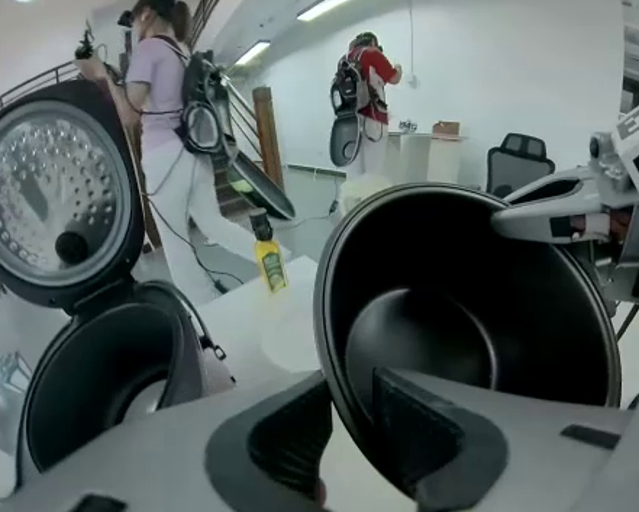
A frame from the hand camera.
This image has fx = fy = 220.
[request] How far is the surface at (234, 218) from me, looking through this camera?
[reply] 2.347 meters
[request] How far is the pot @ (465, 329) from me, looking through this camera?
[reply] 0.171 meters
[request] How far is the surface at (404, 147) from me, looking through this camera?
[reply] 2.162 meters
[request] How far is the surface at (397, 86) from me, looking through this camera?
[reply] 2.009 meters
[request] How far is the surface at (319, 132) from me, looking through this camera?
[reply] 3.187 meters
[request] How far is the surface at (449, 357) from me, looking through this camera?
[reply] 0.160 meters
